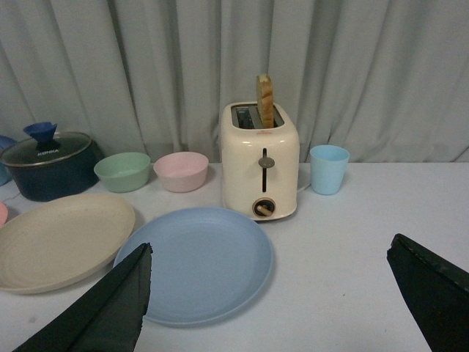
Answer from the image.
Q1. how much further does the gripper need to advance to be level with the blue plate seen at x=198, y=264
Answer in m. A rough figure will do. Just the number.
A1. 0.23

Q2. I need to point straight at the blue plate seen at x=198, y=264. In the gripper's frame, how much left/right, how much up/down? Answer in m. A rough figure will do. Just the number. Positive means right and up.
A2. (-0.06, -0.25)

